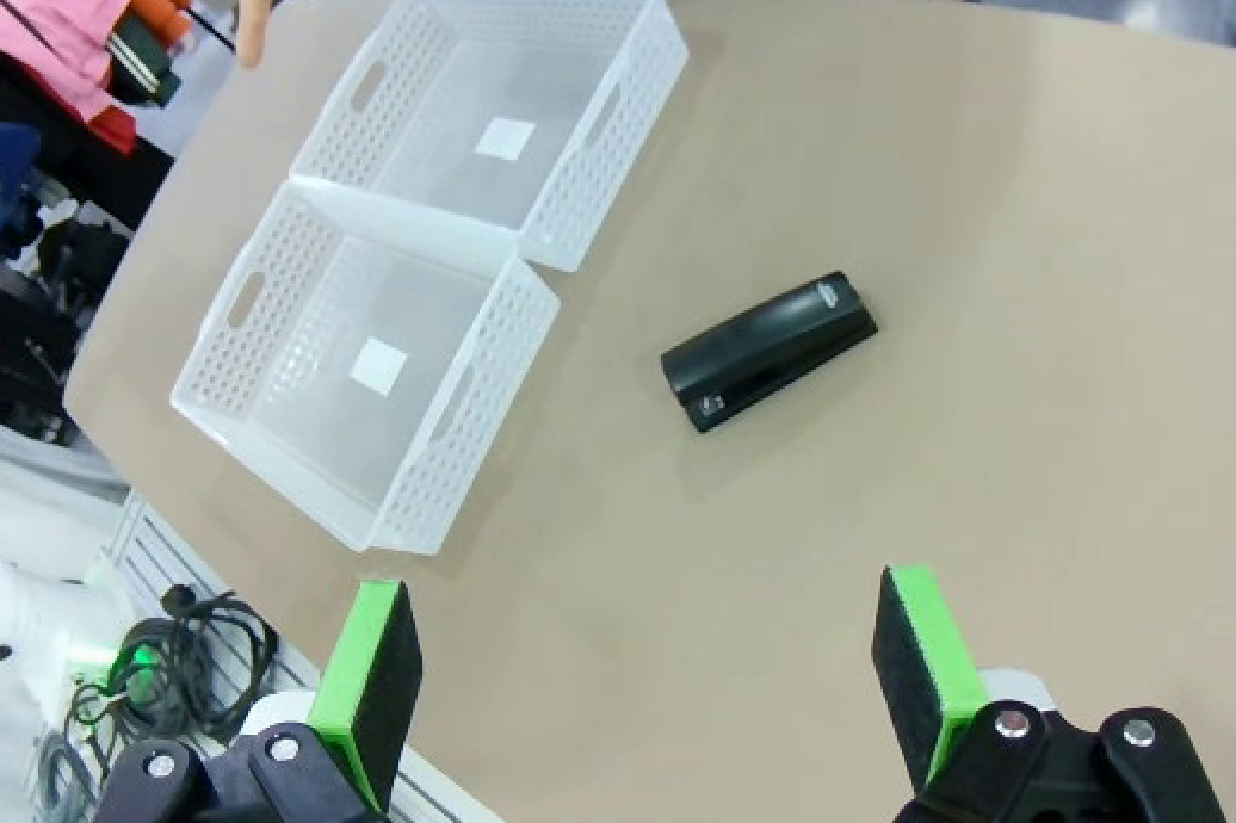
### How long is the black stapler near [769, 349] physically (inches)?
4.4in

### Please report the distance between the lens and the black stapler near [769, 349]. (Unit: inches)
18.0in

